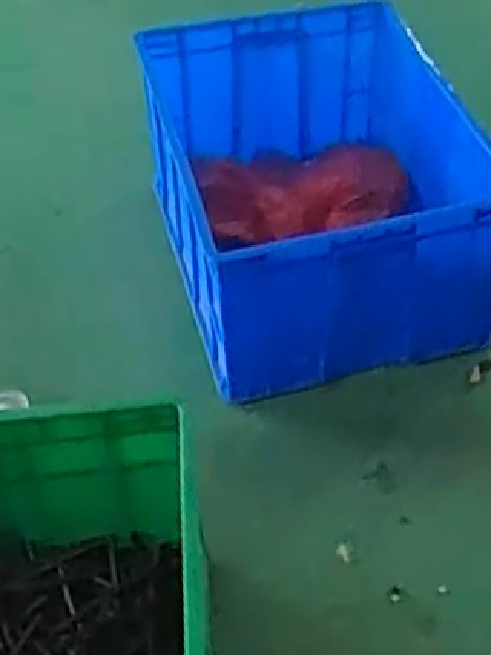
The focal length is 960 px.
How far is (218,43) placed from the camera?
146.9 cm

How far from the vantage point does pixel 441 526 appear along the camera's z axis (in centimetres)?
115.4

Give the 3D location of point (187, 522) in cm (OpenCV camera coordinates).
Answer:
(-4.8, 16.4, 81.5)

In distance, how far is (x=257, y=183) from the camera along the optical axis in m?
1.407

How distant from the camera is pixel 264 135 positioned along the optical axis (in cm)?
162.1

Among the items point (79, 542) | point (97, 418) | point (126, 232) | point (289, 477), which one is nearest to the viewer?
point (97, 418)

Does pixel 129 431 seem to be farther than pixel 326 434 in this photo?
No

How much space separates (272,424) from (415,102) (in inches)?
25.13

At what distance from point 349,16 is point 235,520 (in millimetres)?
806

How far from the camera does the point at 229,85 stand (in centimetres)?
154.1

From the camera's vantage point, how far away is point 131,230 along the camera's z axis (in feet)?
4.803

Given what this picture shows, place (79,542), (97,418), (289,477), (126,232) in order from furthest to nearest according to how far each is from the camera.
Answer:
(126,232) → (289,477) → (79,542) → (97,418)

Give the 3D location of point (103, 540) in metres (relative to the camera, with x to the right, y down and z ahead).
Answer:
(-0.159, 0.241, 1.098)

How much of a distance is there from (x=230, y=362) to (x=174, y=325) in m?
0.182

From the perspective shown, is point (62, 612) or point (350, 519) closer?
point (62, 612)

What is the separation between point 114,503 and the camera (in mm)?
1075

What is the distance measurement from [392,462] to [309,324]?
215 millimetres

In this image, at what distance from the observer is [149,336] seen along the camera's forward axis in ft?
4.853

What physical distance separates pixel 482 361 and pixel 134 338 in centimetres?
52.8

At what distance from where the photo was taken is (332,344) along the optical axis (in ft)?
4.298

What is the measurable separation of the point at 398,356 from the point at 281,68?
1.682 feet

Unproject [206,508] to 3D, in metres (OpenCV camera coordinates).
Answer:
(-0.045, 0.212, 1.133)

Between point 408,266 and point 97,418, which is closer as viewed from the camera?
point 97,418
